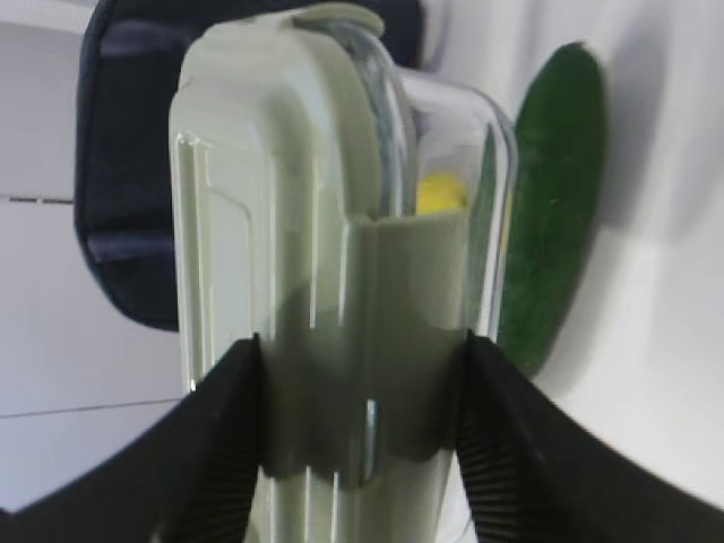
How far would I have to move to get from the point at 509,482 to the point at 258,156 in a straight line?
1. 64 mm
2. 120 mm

1. 64 mm

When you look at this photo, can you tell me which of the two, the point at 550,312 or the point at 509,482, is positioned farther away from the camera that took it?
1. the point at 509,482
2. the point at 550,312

2. the point at 550,312

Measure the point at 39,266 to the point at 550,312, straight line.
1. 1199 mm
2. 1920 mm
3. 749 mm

3. 749 mm

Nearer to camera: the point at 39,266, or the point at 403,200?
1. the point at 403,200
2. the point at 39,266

1. the point at 403,200

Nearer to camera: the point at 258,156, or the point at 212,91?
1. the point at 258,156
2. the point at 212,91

1. the point at 258,156

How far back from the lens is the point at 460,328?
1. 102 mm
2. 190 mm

1. 102 mm

